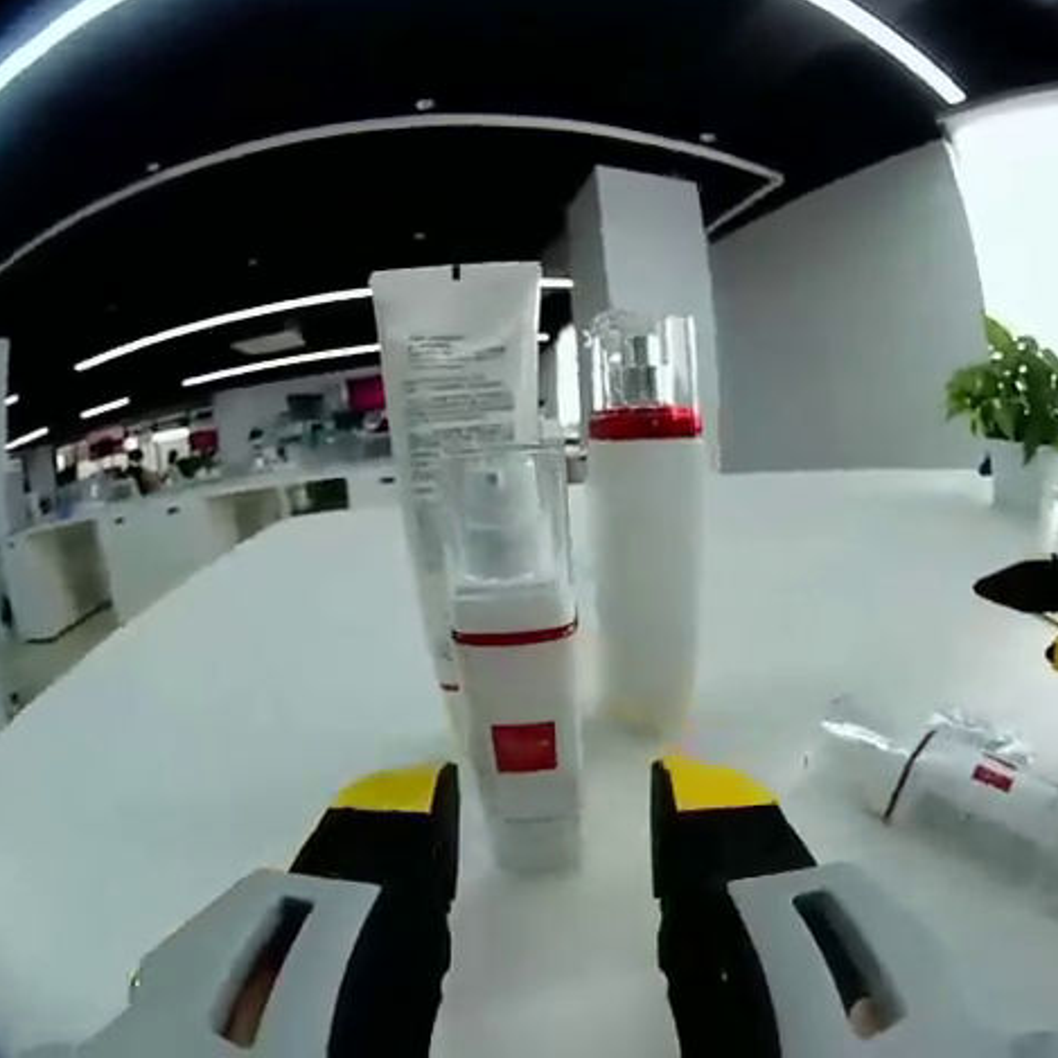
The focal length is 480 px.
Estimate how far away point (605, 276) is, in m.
2.31
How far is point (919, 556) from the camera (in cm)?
37.4
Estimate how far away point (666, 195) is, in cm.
227.0
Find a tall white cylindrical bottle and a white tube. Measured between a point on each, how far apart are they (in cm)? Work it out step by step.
Tall white cylindrical bottle: at (646, 427), depth ~ 16.1 cm
White tube: at (456, 325), depth ~ 14.8 cm
Gap across the image ~ 7.3 cm
Depth gap = 16.1 - 14.8 = 1.3 cm
Distance = sqrt(gap across the image**2 + depth gap**2) = sqrt(7.3**2 + 1.3**2) = 7.4 cm
